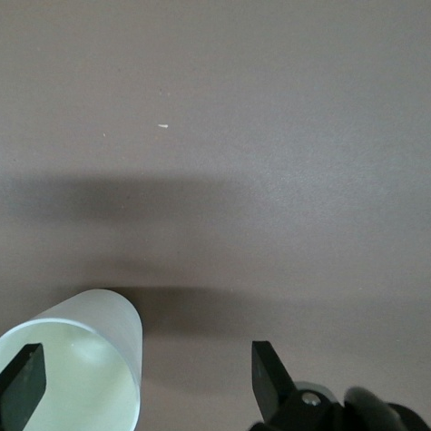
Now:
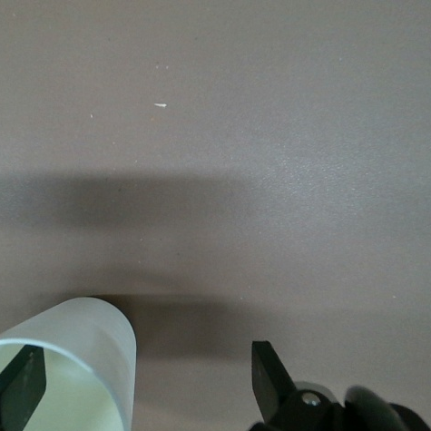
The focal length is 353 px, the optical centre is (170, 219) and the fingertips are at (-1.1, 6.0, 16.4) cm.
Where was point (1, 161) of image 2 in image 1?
[26, 173]
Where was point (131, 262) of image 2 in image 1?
[137, 259]
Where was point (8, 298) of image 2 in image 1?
[32, 289]
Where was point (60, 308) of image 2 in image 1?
[75, 299]
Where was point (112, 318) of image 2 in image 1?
[123, 306]
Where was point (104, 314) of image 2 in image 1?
[115, 305]
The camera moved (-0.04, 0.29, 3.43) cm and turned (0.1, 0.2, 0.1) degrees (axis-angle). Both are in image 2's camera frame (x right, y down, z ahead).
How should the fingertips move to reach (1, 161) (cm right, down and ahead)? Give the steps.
Match in image 1: (26, 173)
Lens distortion: small
Corrected for the turn = (26, 173) rotated by (-0.1, -0.2, -0.1) degrees = (25, 174)
Parallax in x = 25 − 1 = 24 px
Pixels from centre = 25 − 170 = -145 px
Depth = (focal length × move right − pixels from centre × move ahead) / parallax = (353 × (-0.04) − (-145) × 3.43) / 24 = (-14.12 − (-497.35)) / 24 = 483.23 / 24 = 20.1 cm
Right of the camera ≈ -9.8 cm
Down from the camera ≈ -3.3 cm
From the fingertips = (right, down, depth) − fingertips = (-9.8, -3.3, 20.1) − (-1.1, 6.0, 16.4) = (-8.7, -9.3, 3.7) cm
If I closed now, would that point be between the fingertips? no
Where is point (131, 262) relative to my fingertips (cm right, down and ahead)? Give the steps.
Match in image 1: (137, 259)
Lens distortion: small
Corrected for the turn = (137, 259) rotated by (-0.1, -0.2, -0.1) degrees = (136, 260)
Parallax in x = 136 − 131 = 5 px, too small to triangulate
Depth by eye ≈ 20.1 cm
Right of the camera = (x − centre x) × depth / focal length = (131 − 170) × 20.1 / 353 = -2.2 cm
Down from the camera = (y − centre y) × depth / focal length = (262 − 219) × 20.1 / 353 = 2.4 cm
From the fingertips = (right, down, depth) − fingertips = (-2.2, 2.4, 20.1) − (-1.1, 6.0, 16.4) = (-1.1, -3.6, 3.7) cm
If I closed now, would that point be between the fingertips? no
